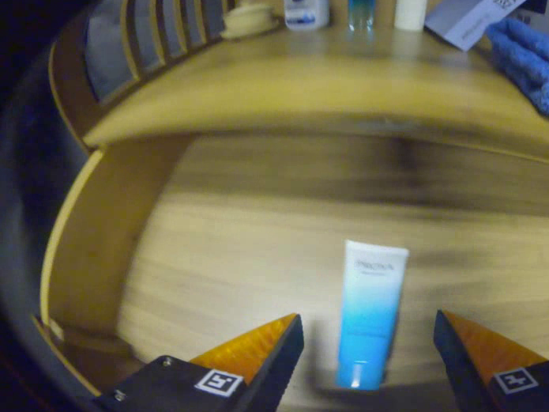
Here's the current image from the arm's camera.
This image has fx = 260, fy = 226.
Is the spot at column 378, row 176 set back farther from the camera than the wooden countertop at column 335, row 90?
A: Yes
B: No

A: Yes

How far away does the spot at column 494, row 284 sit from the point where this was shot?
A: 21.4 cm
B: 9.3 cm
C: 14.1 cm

C: 14.1 cm

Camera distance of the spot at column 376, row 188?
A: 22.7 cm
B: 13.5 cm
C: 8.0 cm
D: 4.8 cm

A: 22.7 cm

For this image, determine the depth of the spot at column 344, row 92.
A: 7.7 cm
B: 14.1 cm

B: 14.1 cm

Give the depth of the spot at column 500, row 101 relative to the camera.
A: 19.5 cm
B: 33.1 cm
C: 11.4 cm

C: 11.4 cm

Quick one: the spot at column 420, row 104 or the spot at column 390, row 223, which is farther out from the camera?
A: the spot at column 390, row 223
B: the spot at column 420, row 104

A: the spot at column 390, row 223

